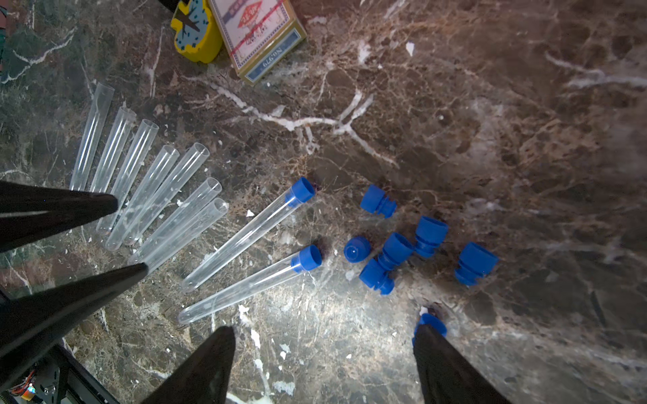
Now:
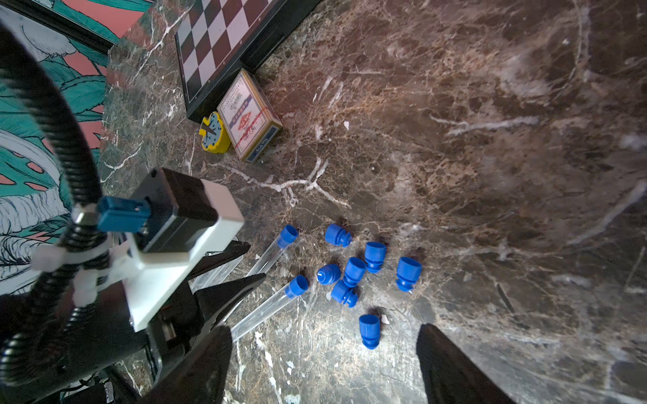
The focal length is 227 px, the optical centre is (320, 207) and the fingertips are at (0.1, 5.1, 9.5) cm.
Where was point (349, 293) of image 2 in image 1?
[385, 278]
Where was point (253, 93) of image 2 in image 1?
out of view
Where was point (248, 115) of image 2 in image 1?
[256, 6]
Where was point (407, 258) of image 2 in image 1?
[474, 244]
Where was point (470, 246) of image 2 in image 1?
[565, 240]
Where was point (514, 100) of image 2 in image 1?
out of view
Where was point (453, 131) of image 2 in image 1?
[577, 81]
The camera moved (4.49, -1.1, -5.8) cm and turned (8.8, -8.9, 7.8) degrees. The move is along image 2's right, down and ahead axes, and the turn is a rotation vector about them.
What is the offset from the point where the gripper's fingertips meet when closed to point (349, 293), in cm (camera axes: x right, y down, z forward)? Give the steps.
Same point in image 1: (385, 278)
Lens distortion: small
Corrected for the turn = (385, 278) rotated by (-8.8, 8.9, -7.8) degrees = (444, 311)
Parallax in x = 444 - 349 = 95 px
Pixels from centre = 444 - 320 = 124 px
Depth = (focal length * move right - pixels from centre * move ahead) / parallax = (227 * 4.49 - 124 * (-5.8)) / 95 = (1019.23 - (-719.2)) / 95 = 1738.43 / 95 = 18.3 cm
Right of the camera ≈ 2.3 cm
Down from the camera ≈ 6.5 cm
From the fingertips = (right, down, depth) - fingertips = (2.3, 6.5, 18.3) - (0.1, 5.1, 9.5) = (2.2, 1.4, 8.8) cm
Between the fingers? no
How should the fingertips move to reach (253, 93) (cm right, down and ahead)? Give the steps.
Same point in image 1: out of view, so can't triangulate
Estimated depth ≈ 25.4 cm
Right of the camera ≈ -7.5 cm
Down from the camera ≈ -12.0 cm
From the fingertips = (right, down, depth) - fingertips = (-7.5, -12.0, 25.4) - (0.1, 5.1, 9.5) = (-7.6, -17.1, 15.9) cm
Between the fingers? no
